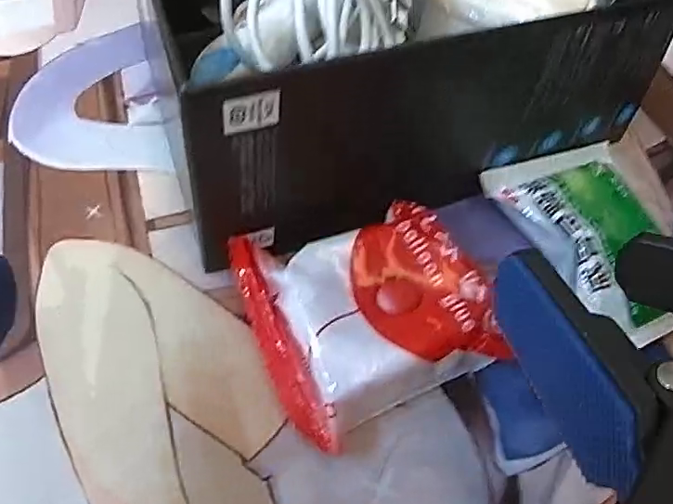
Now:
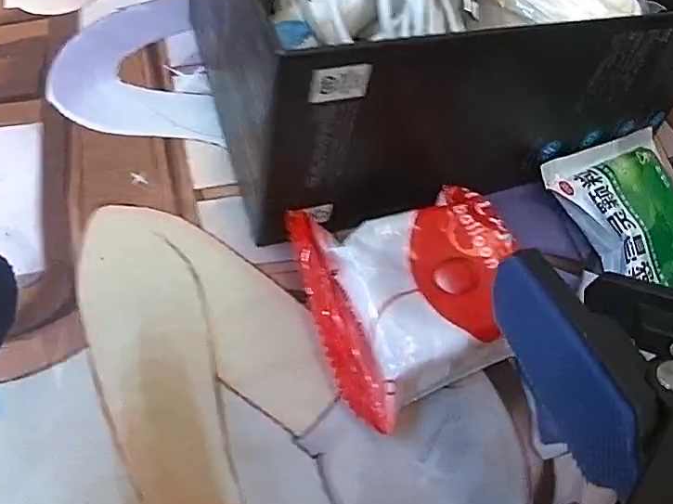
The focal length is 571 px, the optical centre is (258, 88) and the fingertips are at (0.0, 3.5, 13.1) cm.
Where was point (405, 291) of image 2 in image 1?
[344, 314]
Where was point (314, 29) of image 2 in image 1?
[241, 55]
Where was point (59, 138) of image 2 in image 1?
[19, 177]
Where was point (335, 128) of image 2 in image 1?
[258, 156]
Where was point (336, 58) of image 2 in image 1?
[243, 87]
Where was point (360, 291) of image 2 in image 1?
[299, 316]
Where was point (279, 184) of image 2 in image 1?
[214, 213]
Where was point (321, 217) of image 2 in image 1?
[264, 241]
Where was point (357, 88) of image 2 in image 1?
[270, 115]
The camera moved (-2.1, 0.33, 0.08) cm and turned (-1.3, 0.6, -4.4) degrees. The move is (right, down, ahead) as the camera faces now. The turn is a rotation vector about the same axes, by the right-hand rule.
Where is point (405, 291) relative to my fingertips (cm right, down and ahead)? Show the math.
In image 1: (344, 314)
Lens distortion: large, but it has little effect on this depth
Without the rotation = (344, 314) rotated by (1.3, -0.6, 4.4) degrees = (320, 304)
Disparity in x = 320 - 405 = -85 px
Pixels from centre = 320 - 258 = 62 px
Depth = (focal length × move right - pixels from centre × move ahead) / disparity = (571 × (-2.1) - 62 × 0.08) / (-85) = (-1199.1 - 4.96) / (-85) = -1204.06 / (-85) = 14.2 cm
Right of the camera ≈ 3.9 cm
Down from the camera ≈ 5.4 cm
From the fingertips = (right, down, depth) - fingertips = (3.9, 5.4, 14.2) - (0.0, 3.5, 13.1) = (3.9, 1.9, 1.1) cm
Between the fingers? no
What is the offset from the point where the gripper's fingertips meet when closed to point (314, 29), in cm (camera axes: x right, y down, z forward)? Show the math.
In image 1: (241, 55)
Lens distortion: small
Without the rotation = (241, 55) rotated by (1.3, -0.6, 4.4) degrees = (238, 41)
Disparity in x = 238 - 314 = -76 px
Pixels from centre = 238 - 258 = -20 px
Depth = (focal length × move right - pixels from centre × move ahead) / disparity = (571 × (-2.1) - (-20) × 0.08) / (-76) = (-1199.1 - (-1.6)) / (-76) = -1197.5 / (-76) = 15.8 cm
Right of the camera = (x - centre x) × depth / focal length = (314 - 258) × 15.8 / 571 = 1.5 cm
Down from the camera = (y - centre y) × depth / focal length = (29 - 88) × 15.8 / 571 = -1.6 cm
From the fingertips = (right, down, depth) - fingertips = (1.5, -1.6, 15.8) - (0.0, 3.5, 13.1) = (1.5, -5.1, 2.7) cm
Between the fingers? no
